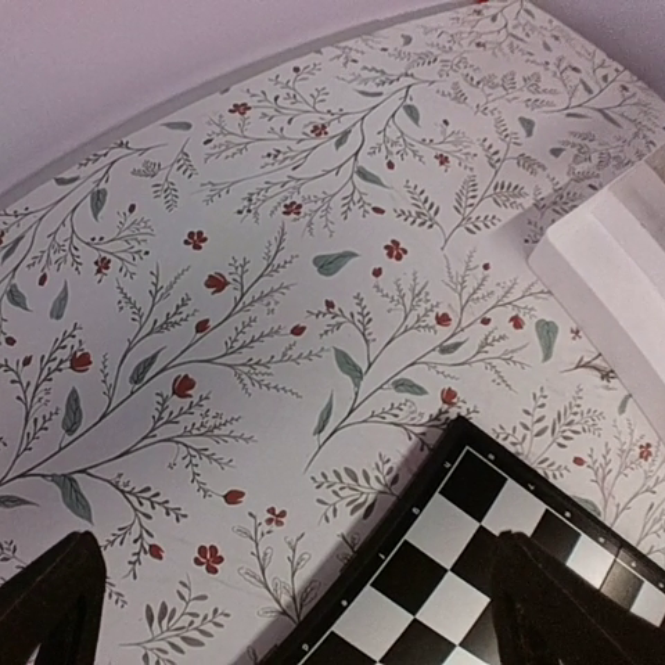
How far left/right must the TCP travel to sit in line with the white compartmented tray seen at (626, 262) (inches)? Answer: right: 10.8 inches
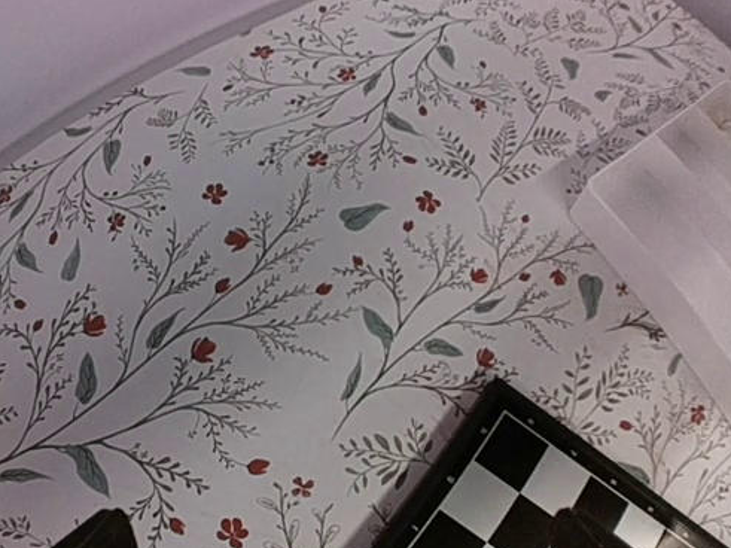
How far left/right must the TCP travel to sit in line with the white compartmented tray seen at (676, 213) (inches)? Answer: right: 10.3 inches
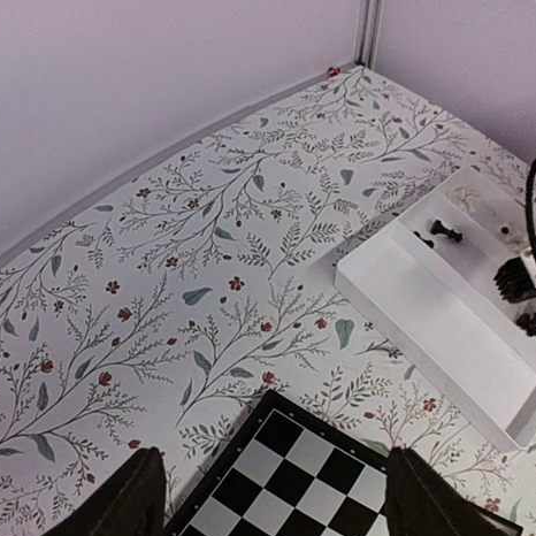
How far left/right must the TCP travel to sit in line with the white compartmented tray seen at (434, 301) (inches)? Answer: right: 6.8 inches
